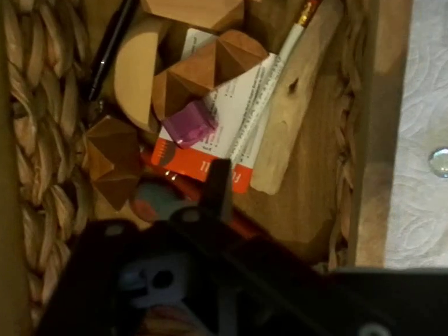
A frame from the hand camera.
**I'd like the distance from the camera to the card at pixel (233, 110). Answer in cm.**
26.0

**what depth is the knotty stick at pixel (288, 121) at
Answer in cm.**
25.4

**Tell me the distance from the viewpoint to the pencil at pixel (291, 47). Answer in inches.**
9.7

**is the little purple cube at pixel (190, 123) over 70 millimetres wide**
No

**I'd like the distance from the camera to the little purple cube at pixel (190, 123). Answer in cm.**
25.1

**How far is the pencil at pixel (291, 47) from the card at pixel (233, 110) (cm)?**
5.2

